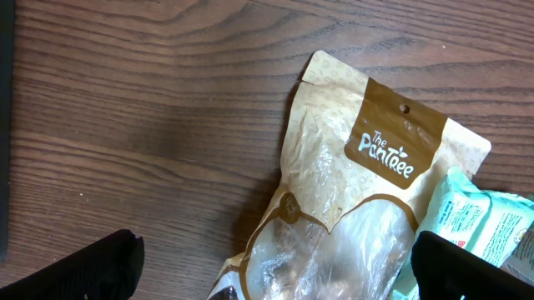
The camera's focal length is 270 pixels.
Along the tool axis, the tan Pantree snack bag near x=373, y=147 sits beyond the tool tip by 9.4 centimeters.
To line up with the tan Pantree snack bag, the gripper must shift right.
